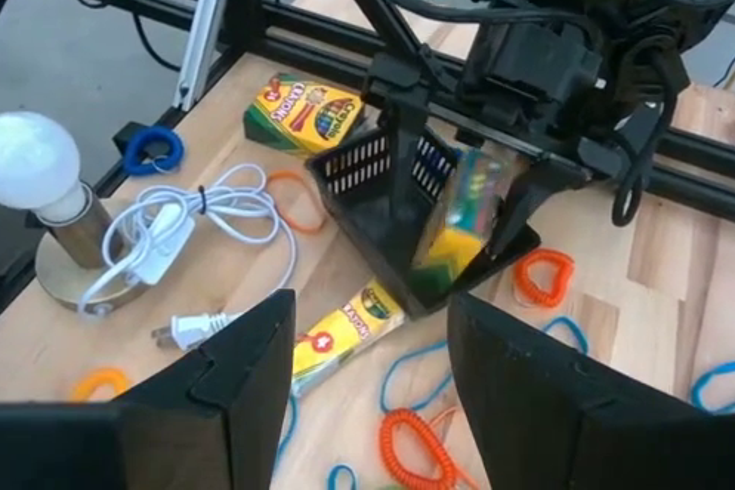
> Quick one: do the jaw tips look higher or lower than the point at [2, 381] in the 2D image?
Higher
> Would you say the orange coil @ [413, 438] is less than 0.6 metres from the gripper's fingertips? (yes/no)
Yes
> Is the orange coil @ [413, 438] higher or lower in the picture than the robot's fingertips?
Lower
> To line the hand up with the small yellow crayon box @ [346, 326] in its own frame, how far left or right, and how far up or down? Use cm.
Left by 0.3 centimetres / down by 12.9 centimetres
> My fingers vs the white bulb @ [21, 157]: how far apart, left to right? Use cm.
Left by 18.8 centimetres
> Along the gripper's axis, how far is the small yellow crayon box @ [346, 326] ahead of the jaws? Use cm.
Approximately 19.6 centimetres
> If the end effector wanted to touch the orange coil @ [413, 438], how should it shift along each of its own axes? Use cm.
Right by 4.1 centimetres / down by 18.9 centimetres / forward by 15.3 centimetres
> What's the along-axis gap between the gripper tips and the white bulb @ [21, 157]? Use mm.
Approximately 169 millimetres
